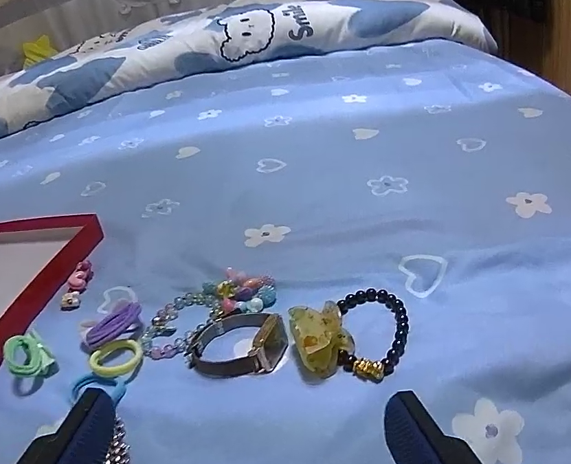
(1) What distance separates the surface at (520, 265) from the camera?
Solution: 28.3 cm
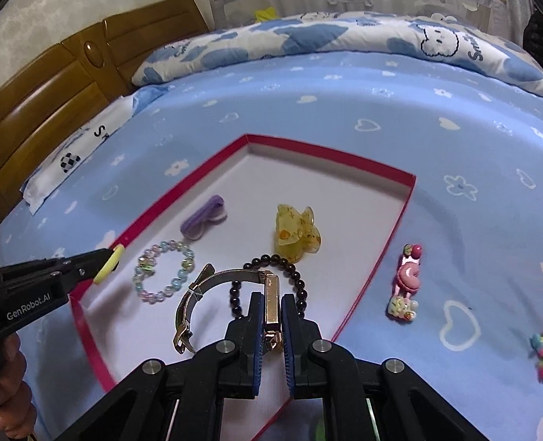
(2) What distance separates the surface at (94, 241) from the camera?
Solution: 26.7 cm
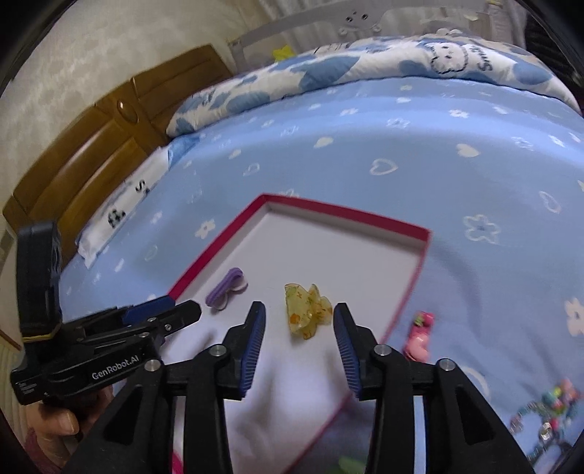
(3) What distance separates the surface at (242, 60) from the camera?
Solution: 120.3 cm
